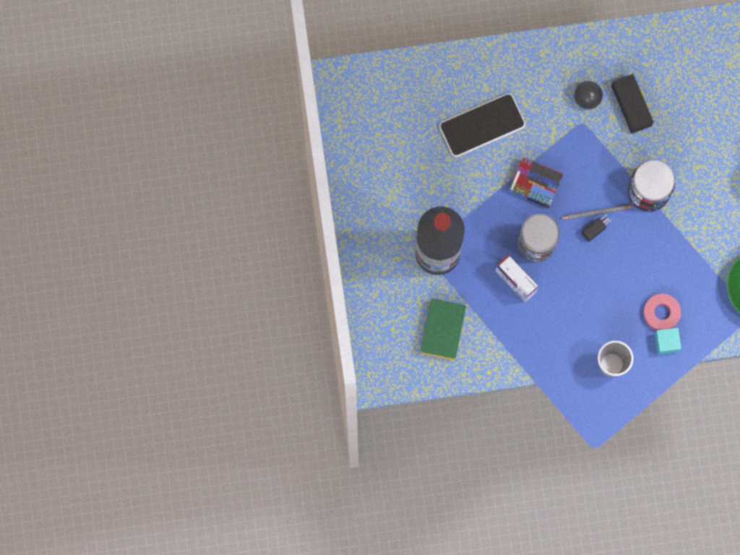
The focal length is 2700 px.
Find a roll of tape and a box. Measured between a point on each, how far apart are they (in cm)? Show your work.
Roll of tape: at (665, 302), depth ≈ 519.8 cm
Box: at (632, 103), depth ≈ 524.9 cm
Gap across the image ≈ 39.1 cm
Depth gap = 524.9 - 519.8 = 5.1 cm
Total distance = √(gap across the image² + depth gap²) = √(39.1² + 5.1²) = 39.4 cm
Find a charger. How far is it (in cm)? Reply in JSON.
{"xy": [595, 228], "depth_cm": 521.3}
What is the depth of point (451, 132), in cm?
527.1
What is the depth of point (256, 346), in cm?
612.2
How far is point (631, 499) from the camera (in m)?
6.060
